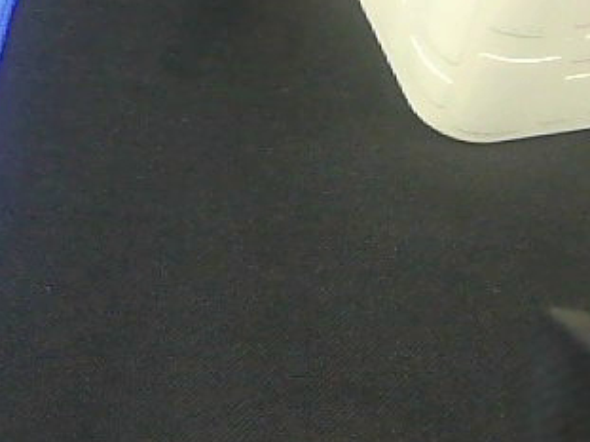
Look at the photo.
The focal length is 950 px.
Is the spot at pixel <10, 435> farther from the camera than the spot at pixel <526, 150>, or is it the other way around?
The spot at pixel <526, 150>
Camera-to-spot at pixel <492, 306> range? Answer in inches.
~15.7 inches
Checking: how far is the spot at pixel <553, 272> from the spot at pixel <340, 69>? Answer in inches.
~5.4 inches
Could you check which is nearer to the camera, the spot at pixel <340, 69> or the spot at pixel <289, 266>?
The spot at pixel <289, 266>
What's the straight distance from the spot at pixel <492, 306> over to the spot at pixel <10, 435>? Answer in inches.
~7.7 inches
